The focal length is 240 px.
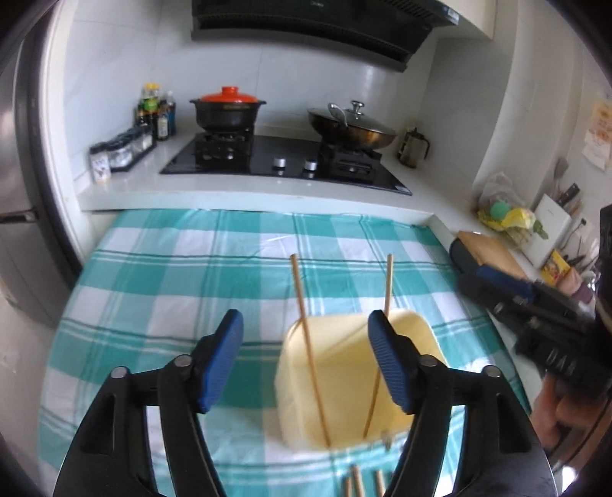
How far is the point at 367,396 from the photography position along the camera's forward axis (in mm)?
271

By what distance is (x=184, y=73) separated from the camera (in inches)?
26.66

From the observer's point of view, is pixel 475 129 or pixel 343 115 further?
pixel 475 129

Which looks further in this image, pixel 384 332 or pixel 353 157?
pixel 353 157

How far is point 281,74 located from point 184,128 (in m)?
0.480

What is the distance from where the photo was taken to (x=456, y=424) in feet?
0.775

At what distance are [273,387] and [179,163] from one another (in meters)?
0.621

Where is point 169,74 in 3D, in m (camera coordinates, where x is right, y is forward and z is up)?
(-0.571, 0.658, 0.756)

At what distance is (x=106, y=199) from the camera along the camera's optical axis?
44.0cm

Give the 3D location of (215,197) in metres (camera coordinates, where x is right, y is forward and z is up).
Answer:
(-0.205, 0.508, 0.127)

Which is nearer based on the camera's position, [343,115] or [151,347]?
[151,347]

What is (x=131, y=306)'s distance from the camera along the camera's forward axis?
11.90 inches

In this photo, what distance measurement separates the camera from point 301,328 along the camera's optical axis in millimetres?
208

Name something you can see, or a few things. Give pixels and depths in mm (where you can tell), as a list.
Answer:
- glass-lidded wok (352, 124)
- black hob (283, 161): 613 mm
- red-lidded pot (228, 109): 567 mm
- teal-and-white checked cloth (172, 275): 368 mm
- pale yellow container (359, 378): 289 mm

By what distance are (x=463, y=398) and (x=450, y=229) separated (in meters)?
0.623

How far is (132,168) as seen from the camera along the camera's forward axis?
0.541m

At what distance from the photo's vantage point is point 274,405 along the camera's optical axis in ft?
0.820

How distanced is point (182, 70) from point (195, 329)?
101.0cm
